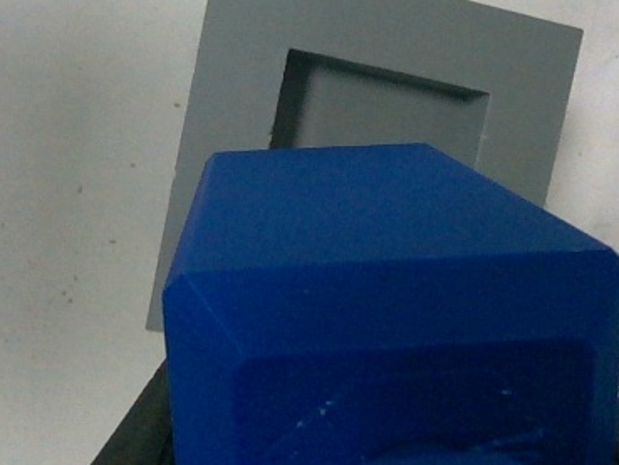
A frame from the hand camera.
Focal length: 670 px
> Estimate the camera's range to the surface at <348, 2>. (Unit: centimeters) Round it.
About 15 cm.
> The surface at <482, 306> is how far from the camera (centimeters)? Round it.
About 6 cm.
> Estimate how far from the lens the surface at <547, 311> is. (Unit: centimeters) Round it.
About 6 cm.
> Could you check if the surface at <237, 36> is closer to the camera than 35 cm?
Yes.
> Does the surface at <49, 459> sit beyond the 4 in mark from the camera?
Yes.
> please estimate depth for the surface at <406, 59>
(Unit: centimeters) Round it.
About 16 cm.
